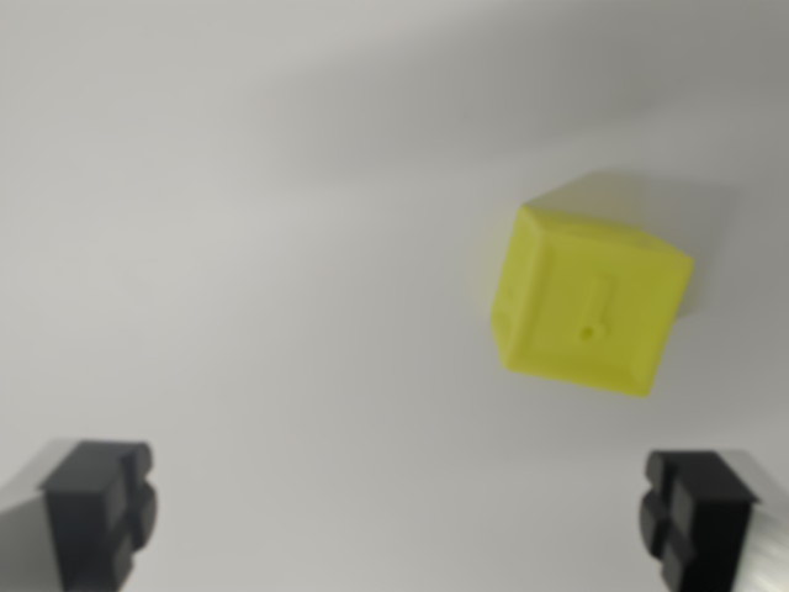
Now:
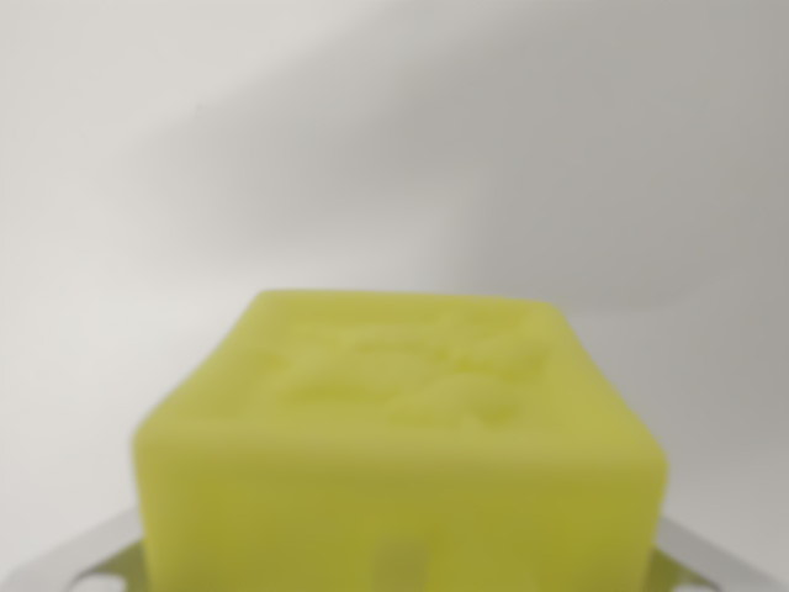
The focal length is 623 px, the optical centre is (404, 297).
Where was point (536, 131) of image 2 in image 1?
[679, 165]
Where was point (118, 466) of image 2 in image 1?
[342, 349]
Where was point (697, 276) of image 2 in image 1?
[761, 277]
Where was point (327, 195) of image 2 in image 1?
[533, 185]
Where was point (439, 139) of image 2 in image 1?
[615, 161]
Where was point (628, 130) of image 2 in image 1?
[737, 174]
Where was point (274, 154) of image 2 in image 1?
[505, 153]
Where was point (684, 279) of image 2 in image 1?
[753, 278]
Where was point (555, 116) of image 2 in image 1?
[693, 158]
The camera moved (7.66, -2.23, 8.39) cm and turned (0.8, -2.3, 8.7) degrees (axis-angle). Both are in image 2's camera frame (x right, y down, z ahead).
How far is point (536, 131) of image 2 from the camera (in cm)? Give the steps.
Same point in image 1: (679, 165)
Lens distortion: small
With the camera's turn undone = (679, 165) rotated by (-0.8, 2.3, -8.7) degrees = (685, 129)
Parallax in x = 685 - 536 = 149 px
Pixels from centre = 685 - 404 = 281 px
Depth = (focal length · move right - pixels from centre · move ahead) / parallax = (623 · 7.66 - 281 · 8.39) / 149 = (4772.18 - 2357.59) / 149 = 2414.59 / 149 = 16.2 cm
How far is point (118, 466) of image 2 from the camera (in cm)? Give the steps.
Same point in image 1: (342, 349)
Lens distortion: small
With the camera's turn undone = (342, 349) rotated by (-0.8, 2.3, -8.7) degrees = (376, 364)
Parallax in x = 376 - 118 = 258 px
Pixels from centre = 376 - 404 = -28 px
Depth = (focal length · move right - pixels from centre · move ahead) / parallax = (623 · 7.66 - (-28) · 8.39) / 258 = (4772.18 - (-234.92)) / 258 = 5007.1 / 258 = 19.4 cm
